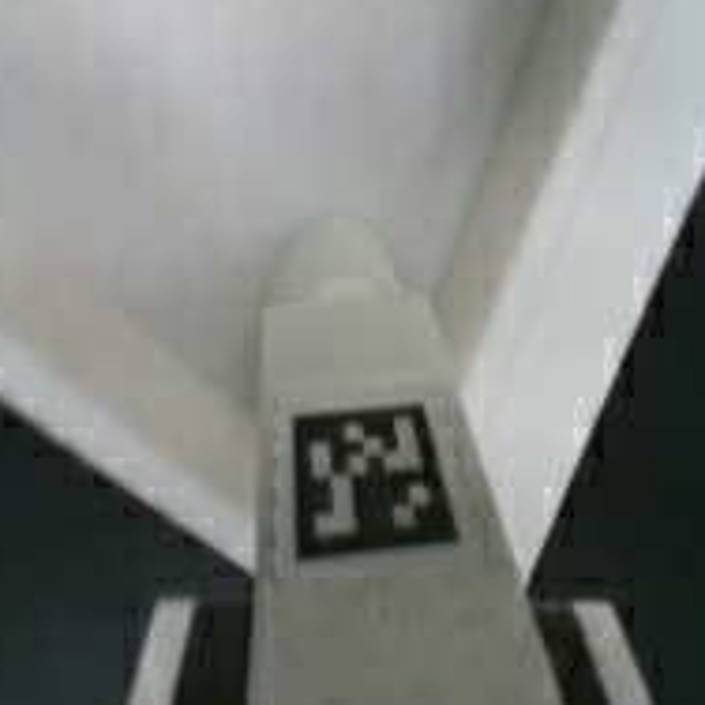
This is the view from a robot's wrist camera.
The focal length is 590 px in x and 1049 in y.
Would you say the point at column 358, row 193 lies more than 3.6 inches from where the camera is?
Yep.
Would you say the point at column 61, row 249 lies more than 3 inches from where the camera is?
Yep.
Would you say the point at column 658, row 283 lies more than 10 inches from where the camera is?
Nope.
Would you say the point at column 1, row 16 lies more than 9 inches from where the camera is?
Nope.
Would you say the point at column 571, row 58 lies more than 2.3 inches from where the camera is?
Yep.
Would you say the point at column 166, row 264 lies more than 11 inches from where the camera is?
Nope.
